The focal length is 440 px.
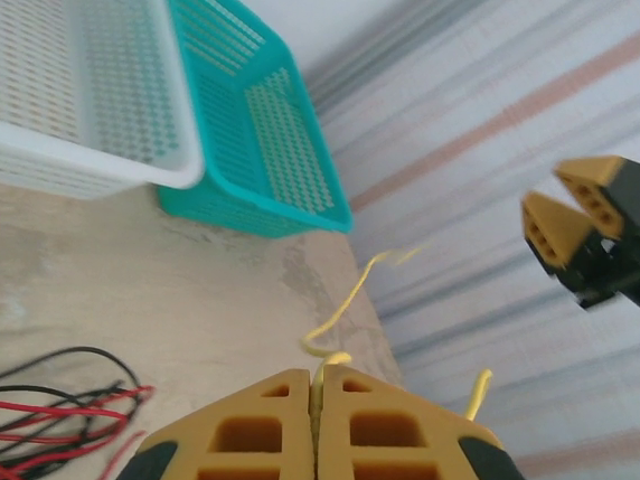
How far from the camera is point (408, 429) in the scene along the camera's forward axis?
0.071m

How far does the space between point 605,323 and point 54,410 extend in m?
0.712

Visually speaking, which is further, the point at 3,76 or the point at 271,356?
the point at 271,356

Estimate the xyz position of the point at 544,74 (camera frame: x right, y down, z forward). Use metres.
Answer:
(0.375, -0.277, 0.724)

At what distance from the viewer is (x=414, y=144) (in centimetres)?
82.9

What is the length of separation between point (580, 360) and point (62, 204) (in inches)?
28.47

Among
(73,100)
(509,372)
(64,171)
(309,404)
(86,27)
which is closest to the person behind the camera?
(309,404)

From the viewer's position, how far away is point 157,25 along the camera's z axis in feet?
1.351

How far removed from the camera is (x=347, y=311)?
0.685 meters

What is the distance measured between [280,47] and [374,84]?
27.1cm

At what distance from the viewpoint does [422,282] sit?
0.805 m

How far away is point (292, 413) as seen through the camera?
7.2 centimetres

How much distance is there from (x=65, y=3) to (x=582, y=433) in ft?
2.918

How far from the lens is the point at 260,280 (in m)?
0.538

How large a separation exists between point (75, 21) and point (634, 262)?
55.9cm

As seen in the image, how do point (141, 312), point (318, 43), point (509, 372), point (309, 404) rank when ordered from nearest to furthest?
point (309, 404) < point (141, 312) < point (509, 372) < point (318, 43)

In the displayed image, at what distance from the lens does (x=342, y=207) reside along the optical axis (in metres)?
0.581

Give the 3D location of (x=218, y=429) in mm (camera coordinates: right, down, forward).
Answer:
(-16, 30, 69)

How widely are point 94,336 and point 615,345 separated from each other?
2.281 feet

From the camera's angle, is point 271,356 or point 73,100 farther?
point 271,356

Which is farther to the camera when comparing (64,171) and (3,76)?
(3,76)

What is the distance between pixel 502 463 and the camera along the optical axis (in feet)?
0.191

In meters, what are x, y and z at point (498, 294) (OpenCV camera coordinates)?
(0.299, 0.092, 0.738)
